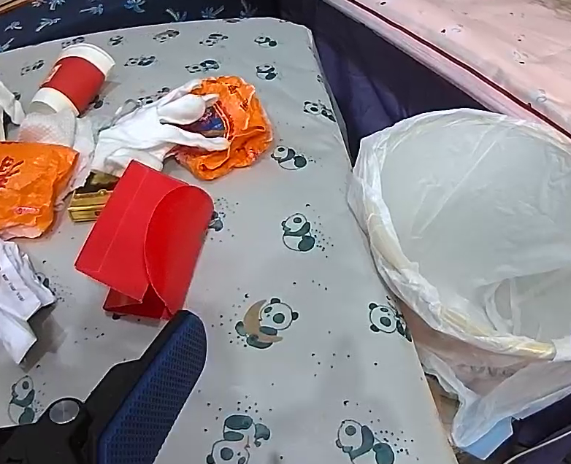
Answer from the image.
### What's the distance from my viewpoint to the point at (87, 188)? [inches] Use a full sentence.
The range from the camera to the point at (87, 188) is 12.9 inches.

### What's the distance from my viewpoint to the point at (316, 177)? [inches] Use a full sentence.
The range from the camera to the point at (316, 177) is 13.7 inches.

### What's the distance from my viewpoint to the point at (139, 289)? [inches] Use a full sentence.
The range from the camera to the point at (139, 289) is 9.9 inches.

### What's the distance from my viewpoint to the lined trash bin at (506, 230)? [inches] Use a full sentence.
The range from the camera to the lined trash bin at (506, 230) is 17.8 inches.

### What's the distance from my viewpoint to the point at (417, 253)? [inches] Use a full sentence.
The range from the camera to the point at (417, 253) is 19.3 inches.

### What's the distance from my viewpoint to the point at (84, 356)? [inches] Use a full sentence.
The range from the camera to the point at (84, 356) is 10.0 inches.

